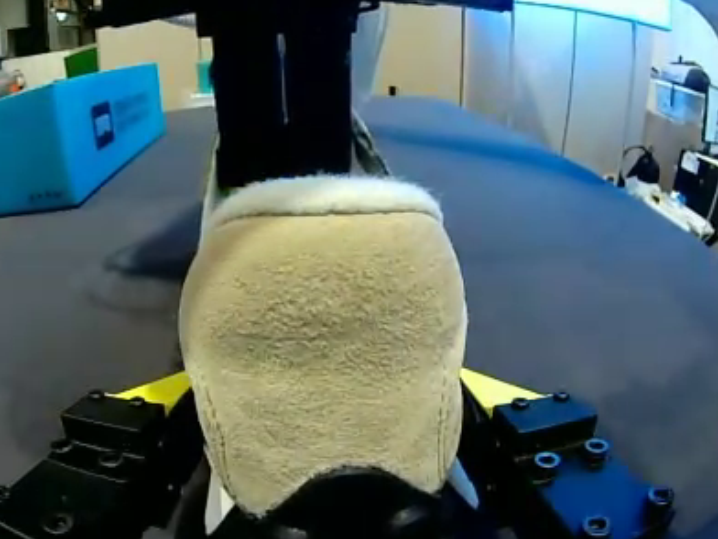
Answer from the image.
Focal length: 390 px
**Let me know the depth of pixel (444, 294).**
The depth is 7.9 centimeters.

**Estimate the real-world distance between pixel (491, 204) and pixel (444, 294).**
That's roughly 29.9 centimeters.

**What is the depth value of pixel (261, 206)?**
That's 7.5 centimeters.

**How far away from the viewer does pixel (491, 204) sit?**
About 35.0 centimeters from the camera.

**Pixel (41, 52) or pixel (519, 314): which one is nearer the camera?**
Pixel (519, 314) is in front.

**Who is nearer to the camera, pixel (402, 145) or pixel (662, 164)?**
The closer one is pixel (402, 145).

